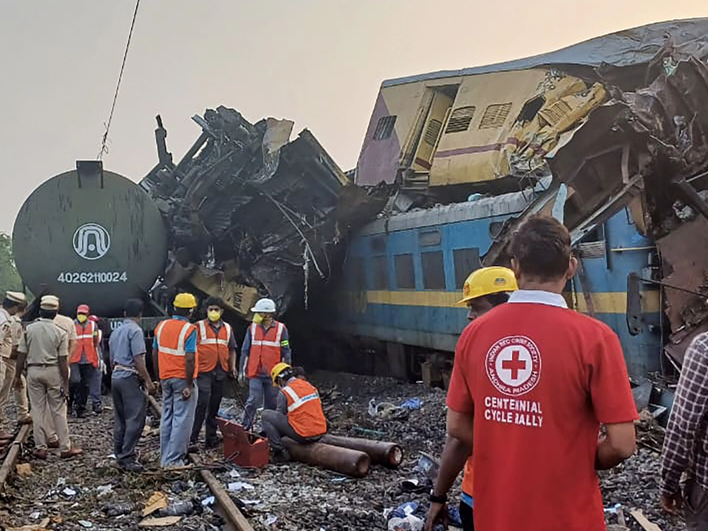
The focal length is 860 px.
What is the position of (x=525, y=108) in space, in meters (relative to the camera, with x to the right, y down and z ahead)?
(2.72, -2.49, 13.60)

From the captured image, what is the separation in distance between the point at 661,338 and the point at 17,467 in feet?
19.3

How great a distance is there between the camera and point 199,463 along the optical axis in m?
7.79

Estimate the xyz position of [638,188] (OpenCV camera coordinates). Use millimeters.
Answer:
(2450, -663, 7366)

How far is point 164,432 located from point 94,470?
28.5 inches

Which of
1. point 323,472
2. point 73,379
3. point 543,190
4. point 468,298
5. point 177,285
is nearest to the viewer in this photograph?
point 468,298

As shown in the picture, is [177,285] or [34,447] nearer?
[34,447]

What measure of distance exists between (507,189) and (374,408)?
164 inches

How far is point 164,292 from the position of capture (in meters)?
13.7

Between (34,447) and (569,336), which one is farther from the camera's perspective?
(34,447)

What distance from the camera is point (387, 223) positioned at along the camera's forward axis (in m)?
13.4

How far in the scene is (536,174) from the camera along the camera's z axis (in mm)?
10374

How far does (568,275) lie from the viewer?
96.6 inches

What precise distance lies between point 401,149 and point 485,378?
1314 centimetres

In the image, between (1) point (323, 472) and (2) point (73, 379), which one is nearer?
(1) point (323, 472)

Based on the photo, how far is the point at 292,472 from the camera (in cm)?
751

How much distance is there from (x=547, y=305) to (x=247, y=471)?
224 inches

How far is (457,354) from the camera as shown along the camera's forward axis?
253 cm

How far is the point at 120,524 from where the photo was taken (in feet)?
19.9

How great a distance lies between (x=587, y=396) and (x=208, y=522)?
4251 mm

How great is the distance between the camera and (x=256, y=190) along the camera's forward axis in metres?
13.3

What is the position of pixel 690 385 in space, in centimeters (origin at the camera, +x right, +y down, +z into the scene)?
(116, 41, 293)

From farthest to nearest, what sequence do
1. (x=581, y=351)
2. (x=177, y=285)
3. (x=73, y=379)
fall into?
(x=177, y=285) > (x=73, y=379) > (x=581, y=351)
